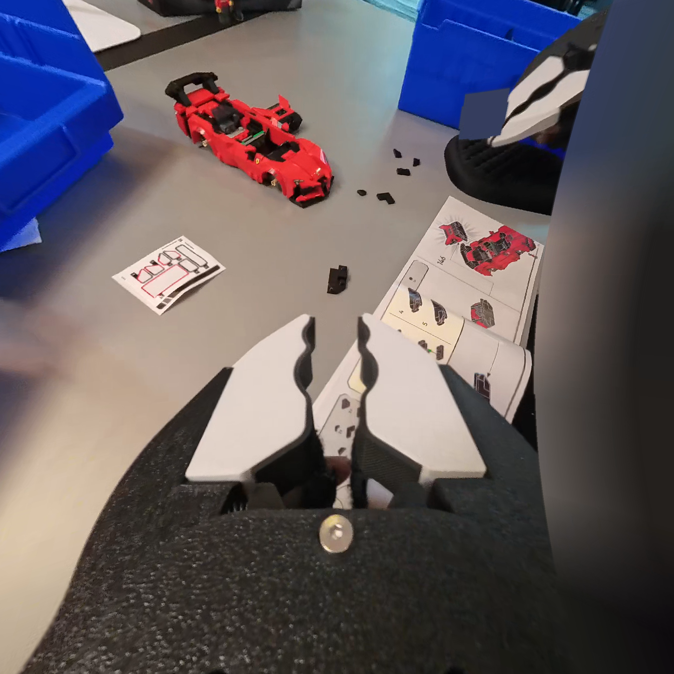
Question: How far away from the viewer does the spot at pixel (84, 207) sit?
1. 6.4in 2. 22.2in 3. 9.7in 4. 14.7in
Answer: 3.

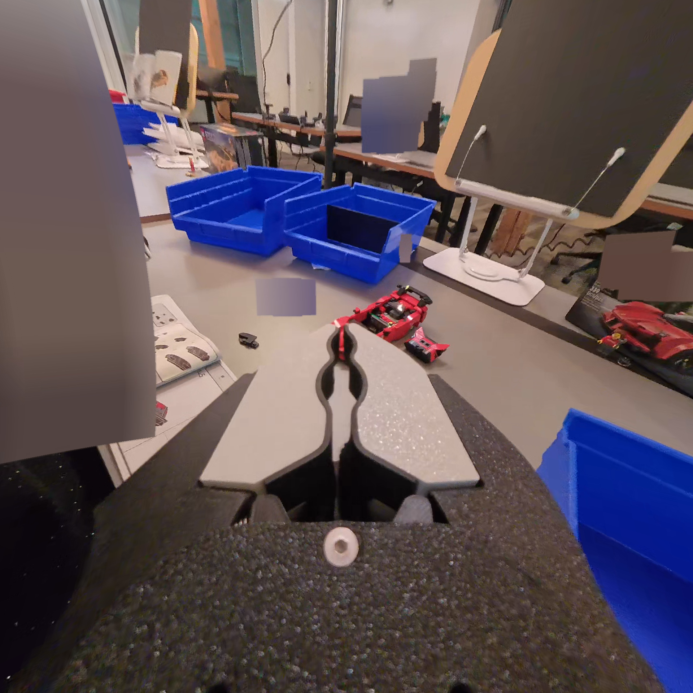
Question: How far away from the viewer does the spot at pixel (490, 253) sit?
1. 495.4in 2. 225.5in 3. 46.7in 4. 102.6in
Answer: 4.

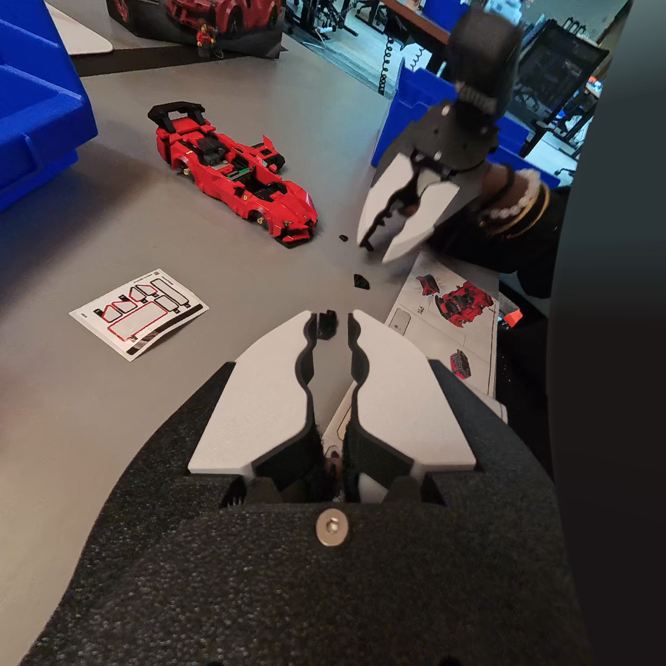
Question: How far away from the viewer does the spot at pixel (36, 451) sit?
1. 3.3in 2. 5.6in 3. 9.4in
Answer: 2.

